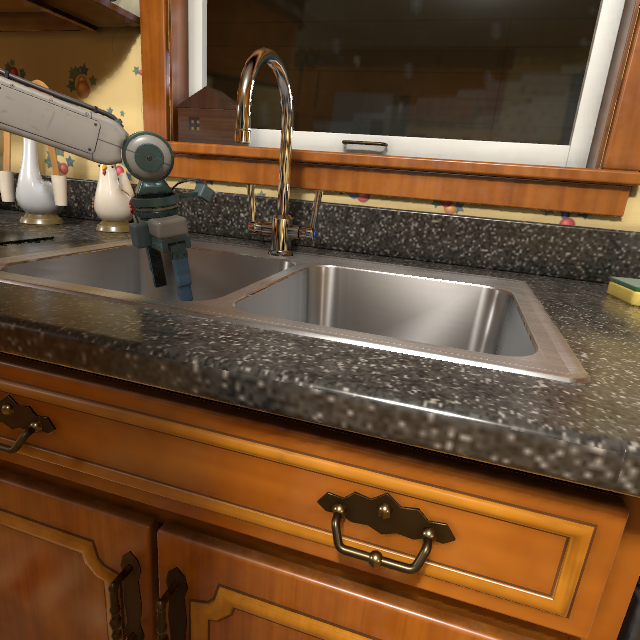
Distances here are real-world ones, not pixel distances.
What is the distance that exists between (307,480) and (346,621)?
6.56 inches

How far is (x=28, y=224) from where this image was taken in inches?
43.53

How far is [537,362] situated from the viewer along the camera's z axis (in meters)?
0.455

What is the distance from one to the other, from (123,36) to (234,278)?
0.709 metres

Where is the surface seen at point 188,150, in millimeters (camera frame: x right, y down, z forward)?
(-322, -415, 1117)

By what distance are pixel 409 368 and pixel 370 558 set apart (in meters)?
0.171

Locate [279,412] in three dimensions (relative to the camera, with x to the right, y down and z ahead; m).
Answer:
(-0.035, 0.080, 0.394)

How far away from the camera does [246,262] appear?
3.067 feet

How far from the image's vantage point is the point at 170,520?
1.783ft

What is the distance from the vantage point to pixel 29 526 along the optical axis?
585mm

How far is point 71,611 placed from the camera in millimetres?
614

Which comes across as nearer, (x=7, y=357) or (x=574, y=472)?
(x=574, y=472)

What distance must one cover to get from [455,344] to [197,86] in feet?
3.003

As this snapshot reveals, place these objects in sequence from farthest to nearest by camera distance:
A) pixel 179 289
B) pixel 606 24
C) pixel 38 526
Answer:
pixel 606 24, pixel 179 289, pixel 38 526

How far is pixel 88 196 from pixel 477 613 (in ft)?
4.236

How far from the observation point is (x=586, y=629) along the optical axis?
1.305 ft

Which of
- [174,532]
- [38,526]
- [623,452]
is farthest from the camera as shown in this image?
[38,526]

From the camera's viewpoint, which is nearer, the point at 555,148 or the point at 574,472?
the point at 574,472

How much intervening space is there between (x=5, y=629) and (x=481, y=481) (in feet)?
2.425

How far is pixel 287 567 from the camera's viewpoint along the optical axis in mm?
489

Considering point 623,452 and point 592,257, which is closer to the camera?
point 623,452

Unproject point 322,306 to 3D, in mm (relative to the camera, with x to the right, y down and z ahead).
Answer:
(5, -27, 898)

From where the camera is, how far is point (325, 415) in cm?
38.0
